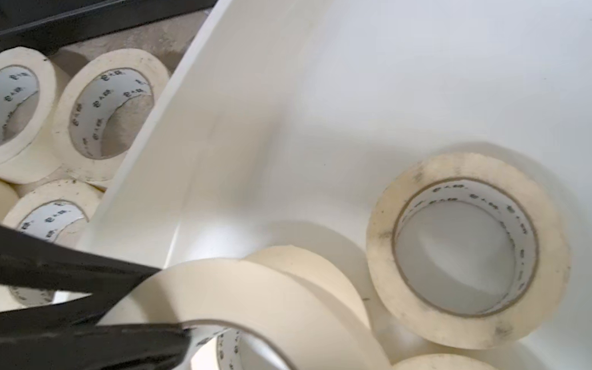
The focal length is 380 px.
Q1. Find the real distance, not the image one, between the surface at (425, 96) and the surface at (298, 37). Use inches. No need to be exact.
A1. Roughly 4 inches.

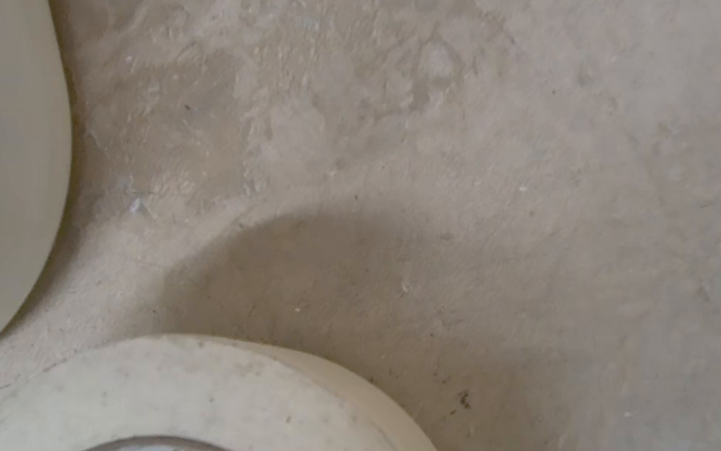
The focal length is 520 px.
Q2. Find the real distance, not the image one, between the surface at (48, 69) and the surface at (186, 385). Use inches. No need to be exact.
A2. Roughly 4 inches.

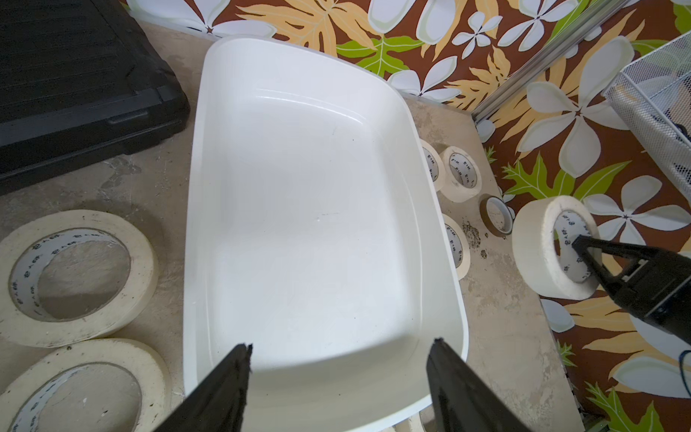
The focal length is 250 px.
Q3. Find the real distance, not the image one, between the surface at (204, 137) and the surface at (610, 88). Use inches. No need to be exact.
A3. Roughly 25 inches.

